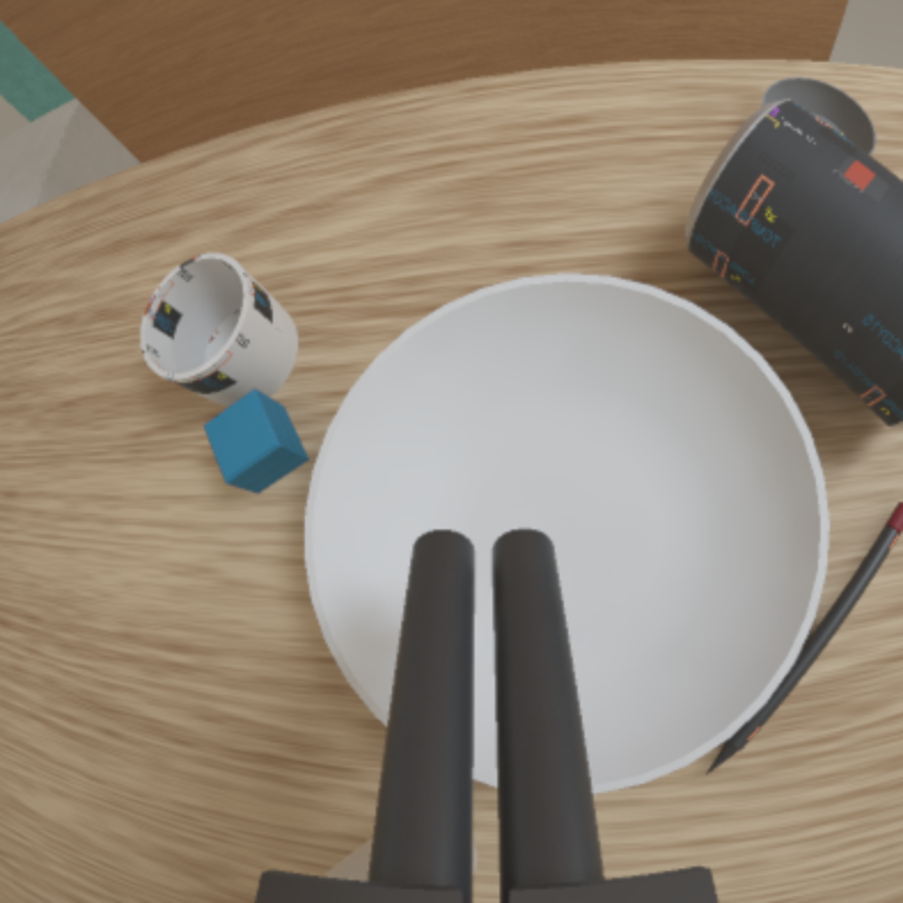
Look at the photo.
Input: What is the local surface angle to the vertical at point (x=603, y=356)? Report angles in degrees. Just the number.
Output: 47
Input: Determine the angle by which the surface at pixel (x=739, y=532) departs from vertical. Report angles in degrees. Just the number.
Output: 51
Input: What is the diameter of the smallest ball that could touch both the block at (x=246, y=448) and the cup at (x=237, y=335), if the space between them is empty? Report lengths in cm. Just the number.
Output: 0.8
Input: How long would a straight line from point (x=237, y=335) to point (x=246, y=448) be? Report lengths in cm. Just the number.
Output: 4.3
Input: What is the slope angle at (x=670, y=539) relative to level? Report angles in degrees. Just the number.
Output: 3
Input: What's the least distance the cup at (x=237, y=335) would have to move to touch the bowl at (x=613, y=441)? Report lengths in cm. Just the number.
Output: 5.2
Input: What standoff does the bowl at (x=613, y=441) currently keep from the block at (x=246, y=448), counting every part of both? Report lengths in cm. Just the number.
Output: 2.8
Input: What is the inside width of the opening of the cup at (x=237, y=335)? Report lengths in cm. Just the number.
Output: 5.1
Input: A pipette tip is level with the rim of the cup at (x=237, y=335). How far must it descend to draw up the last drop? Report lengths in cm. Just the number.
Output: 4.4
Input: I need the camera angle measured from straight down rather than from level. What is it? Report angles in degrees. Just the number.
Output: 18
